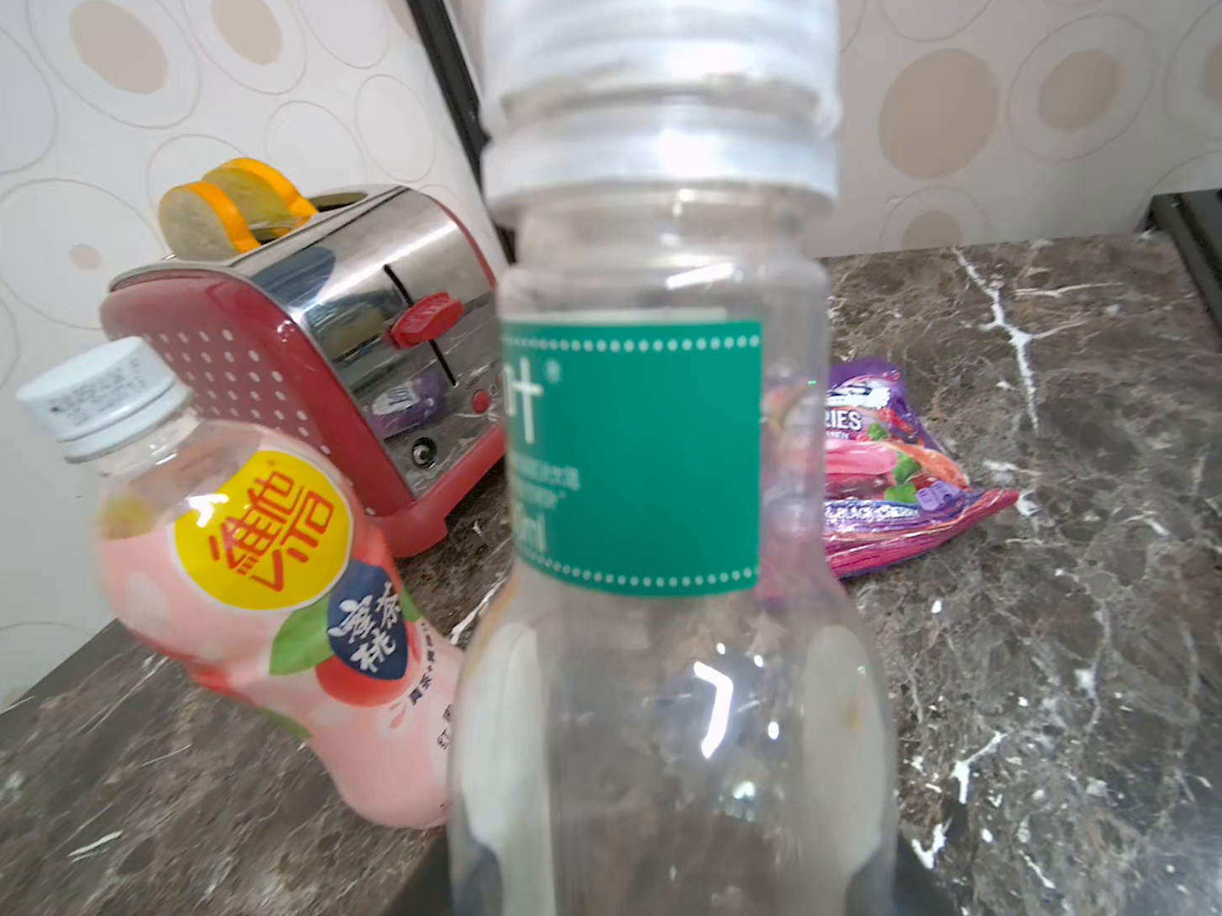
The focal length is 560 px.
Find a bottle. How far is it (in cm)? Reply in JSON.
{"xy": [651, 474], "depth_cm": 5.8}
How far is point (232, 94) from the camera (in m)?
0.517
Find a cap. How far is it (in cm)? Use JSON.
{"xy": [660, 69], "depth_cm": 5.1}
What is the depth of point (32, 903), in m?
0.271
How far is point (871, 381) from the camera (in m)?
0.365
